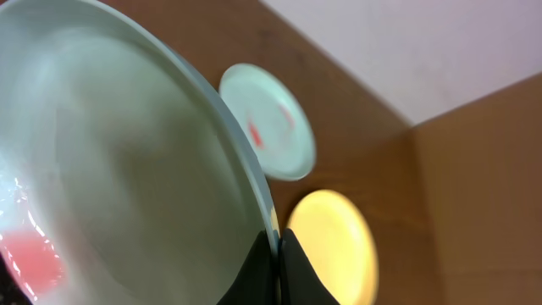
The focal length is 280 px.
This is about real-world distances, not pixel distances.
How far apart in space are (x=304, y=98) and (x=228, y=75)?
0.580 ft

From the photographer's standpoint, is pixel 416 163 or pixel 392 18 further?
pixel 416 163

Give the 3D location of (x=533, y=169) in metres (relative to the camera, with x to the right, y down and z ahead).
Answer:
(0.535, 0.037, 0.551)

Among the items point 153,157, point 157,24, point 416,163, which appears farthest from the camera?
point 416,163

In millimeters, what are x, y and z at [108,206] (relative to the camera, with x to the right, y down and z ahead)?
(-80, 27, 136)

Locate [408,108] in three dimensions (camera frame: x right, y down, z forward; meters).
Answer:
(0.393, -0.119, 0.767)

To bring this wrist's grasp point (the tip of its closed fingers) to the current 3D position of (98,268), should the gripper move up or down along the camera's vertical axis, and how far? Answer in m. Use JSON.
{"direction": "down", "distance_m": 0.025}

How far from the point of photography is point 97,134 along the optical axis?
133mm

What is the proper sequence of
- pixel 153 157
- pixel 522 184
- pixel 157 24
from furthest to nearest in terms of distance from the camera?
pixel 522 184 > pixel 157 24 > pixel 153 157

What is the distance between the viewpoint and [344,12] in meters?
0.568

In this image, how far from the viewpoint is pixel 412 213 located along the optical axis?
626 millimetres

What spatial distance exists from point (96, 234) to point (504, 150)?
0.768 meters

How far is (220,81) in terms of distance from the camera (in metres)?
0.402

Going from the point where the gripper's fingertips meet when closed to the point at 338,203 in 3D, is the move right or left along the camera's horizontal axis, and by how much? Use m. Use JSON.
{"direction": "right", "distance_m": 0.115}

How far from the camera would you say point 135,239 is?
0.437 ft

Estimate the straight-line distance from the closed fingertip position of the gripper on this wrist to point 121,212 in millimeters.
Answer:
83

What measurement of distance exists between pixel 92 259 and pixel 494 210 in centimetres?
71.7

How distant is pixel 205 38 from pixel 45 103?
0.332m

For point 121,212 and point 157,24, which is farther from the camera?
point 157,24

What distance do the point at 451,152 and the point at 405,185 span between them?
163 millimetres

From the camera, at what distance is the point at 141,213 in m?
0.132

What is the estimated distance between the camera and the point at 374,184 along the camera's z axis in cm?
57.4

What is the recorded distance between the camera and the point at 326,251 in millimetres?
410

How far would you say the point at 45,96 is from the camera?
13.0cm

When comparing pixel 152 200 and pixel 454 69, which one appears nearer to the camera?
pixel 152 200

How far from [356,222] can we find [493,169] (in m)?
0.388

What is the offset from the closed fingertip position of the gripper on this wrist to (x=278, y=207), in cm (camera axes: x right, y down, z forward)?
(1.4, 4.4, 29.3)
